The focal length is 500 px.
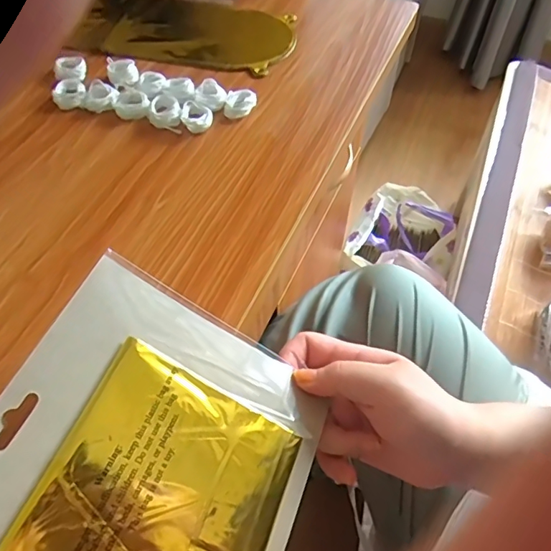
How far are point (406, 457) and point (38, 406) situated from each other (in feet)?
0.686

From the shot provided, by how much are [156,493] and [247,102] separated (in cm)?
32.1

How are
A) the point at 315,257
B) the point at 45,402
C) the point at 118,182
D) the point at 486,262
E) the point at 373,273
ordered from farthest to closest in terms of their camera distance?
the point at 315,257 → the point at 486,262 → the point at 373,273 → the point at 118,182 → the point at 45,402

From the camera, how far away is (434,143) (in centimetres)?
165.8

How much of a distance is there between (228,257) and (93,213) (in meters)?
0.108

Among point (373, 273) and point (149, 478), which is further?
point (373, 273)

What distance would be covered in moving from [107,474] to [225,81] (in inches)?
14.11

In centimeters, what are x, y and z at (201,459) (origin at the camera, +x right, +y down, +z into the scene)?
(-3.8, 9.5, 25.8)

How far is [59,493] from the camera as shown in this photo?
226 mm

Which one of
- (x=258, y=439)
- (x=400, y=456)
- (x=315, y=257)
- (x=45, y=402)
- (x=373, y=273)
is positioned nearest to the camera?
(x=45, y=402)

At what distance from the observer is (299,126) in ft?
1.404

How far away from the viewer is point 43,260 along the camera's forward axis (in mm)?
336

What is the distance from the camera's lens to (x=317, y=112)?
1.438 ft

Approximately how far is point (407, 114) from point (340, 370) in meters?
1.490

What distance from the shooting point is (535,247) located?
31.20 inches

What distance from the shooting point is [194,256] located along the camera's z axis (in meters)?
0.342

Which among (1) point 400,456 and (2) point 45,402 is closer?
(2) point 45,402

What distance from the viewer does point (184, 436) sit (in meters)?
0.259

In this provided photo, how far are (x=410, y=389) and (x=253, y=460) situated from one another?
9.9 cm

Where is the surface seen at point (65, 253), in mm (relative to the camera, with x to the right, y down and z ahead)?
(-143, -15, 339)

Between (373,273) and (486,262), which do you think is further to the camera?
(486,262)

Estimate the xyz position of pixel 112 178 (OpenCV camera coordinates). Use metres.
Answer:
(-0.126, -0.075, 0.385)

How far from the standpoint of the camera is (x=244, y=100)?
43.1 cm
